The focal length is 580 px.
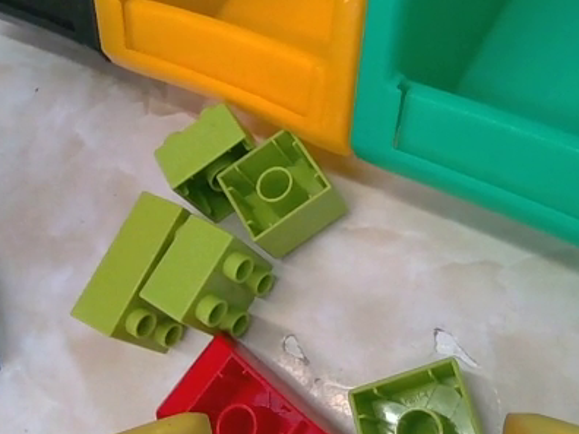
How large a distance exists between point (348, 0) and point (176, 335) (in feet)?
0.417

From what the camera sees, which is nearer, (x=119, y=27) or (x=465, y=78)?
(x=465, y=78)

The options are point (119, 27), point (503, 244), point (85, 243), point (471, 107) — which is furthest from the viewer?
point (85, 243)

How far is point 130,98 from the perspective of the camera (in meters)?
0.273

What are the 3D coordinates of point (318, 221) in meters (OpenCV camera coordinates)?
(0.010, 0.002, 0.199)

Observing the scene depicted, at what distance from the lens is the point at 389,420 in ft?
0.526

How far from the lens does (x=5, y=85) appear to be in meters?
0.311

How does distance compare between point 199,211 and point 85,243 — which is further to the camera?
point 85,243

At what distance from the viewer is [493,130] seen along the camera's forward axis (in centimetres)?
14.8

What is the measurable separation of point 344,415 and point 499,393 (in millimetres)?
48

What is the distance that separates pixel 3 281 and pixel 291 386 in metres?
0.141

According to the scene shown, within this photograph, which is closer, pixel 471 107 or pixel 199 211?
pixel 471 107

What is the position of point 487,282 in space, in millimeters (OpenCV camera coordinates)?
(64, 21, 179)

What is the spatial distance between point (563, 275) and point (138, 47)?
173mm

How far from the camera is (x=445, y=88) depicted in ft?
0.635

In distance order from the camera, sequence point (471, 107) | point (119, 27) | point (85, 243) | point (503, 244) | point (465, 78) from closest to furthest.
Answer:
1. point (471, 107)
2. point (503, 244)
3. point (465, 78)
4. point (119, 27)
5. point (85, 243)

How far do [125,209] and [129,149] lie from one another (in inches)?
1.16

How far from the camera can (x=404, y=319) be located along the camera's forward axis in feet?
0.605

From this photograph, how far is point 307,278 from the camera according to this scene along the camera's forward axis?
0.203m

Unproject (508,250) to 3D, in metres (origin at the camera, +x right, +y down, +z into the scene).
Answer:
(0.071, 0.011, 0.180)

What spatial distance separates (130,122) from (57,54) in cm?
7.2

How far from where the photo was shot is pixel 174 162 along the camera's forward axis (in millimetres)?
206

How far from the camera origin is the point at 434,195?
0.197 m
